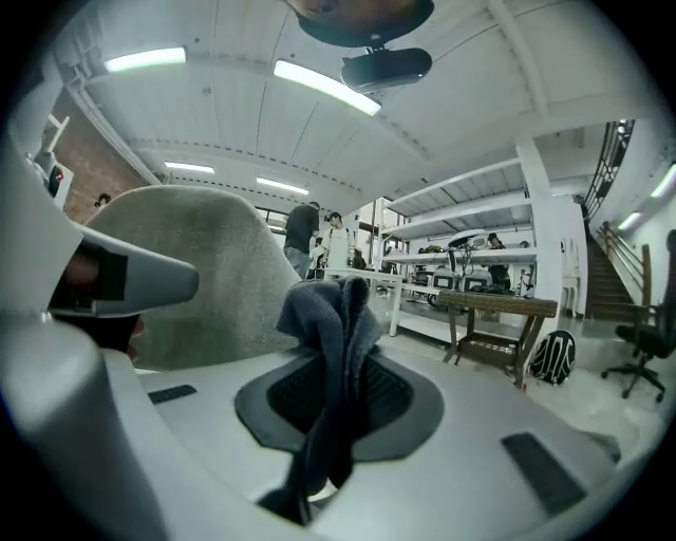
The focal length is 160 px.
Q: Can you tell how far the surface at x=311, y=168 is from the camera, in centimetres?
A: ~322.7 centimetres
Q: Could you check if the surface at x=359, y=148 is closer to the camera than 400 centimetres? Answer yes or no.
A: Yes
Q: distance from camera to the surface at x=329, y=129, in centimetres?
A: ~209.2 centimetres
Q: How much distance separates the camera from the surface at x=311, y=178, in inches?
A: ~135.0 inches
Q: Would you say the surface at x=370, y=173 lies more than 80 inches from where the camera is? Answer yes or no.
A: Yes
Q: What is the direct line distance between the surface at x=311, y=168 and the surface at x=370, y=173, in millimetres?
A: ~1355 millimetres
